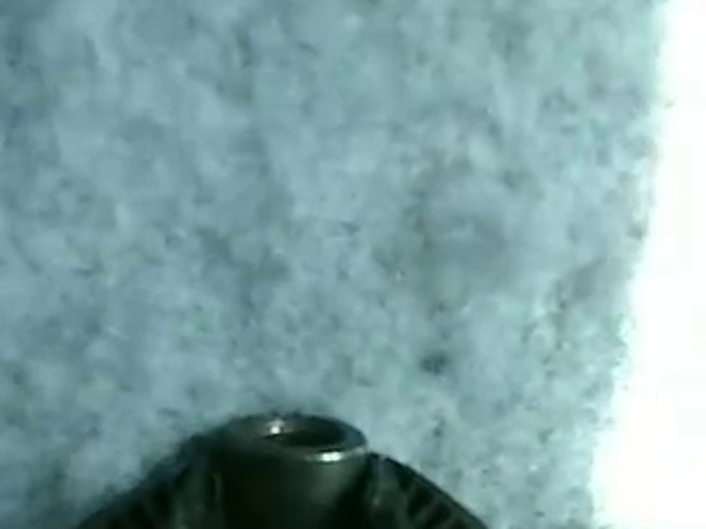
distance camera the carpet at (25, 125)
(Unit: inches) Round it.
approximately 4 in
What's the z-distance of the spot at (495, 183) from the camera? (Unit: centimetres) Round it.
approximately 13 cm
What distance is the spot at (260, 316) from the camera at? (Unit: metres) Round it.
approximately 0.12 m
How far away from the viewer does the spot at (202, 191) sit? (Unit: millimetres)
approximately 113 mm
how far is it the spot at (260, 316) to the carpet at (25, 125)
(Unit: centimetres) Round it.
approximately 4 cm
